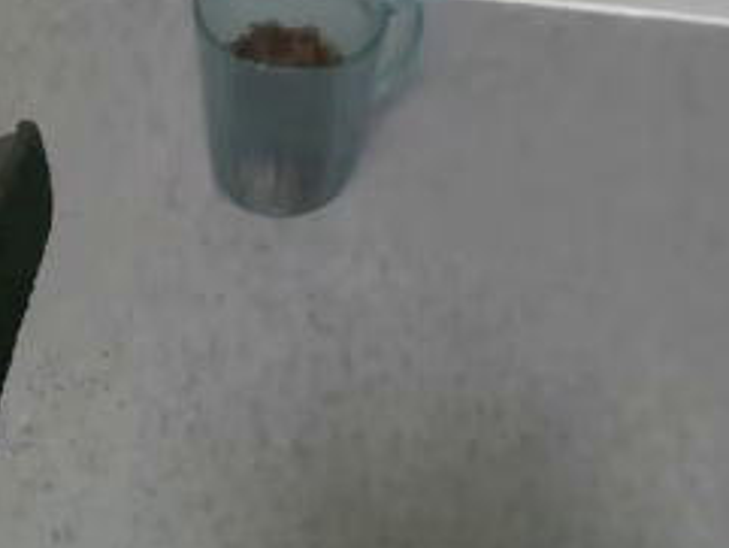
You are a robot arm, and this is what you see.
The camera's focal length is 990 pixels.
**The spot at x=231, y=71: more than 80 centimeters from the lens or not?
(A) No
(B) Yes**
A

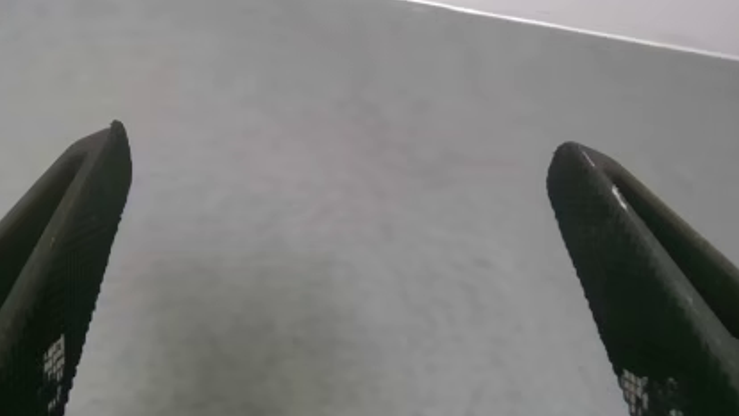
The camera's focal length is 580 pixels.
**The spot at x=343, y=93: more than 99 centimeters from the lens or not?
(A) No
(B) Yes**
A

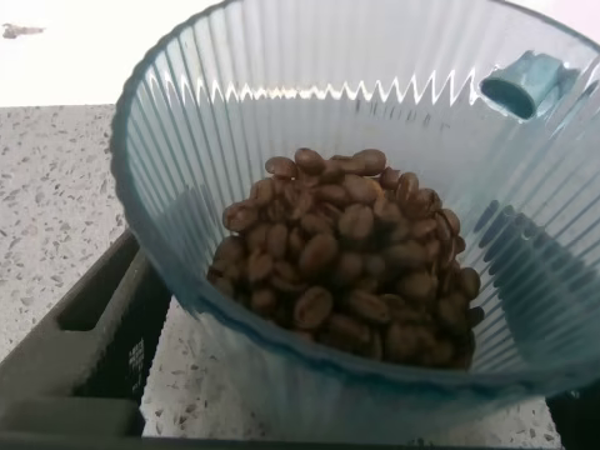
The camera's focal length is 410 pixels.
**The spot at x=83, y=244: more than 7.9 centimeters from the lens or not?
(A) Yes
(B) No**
A

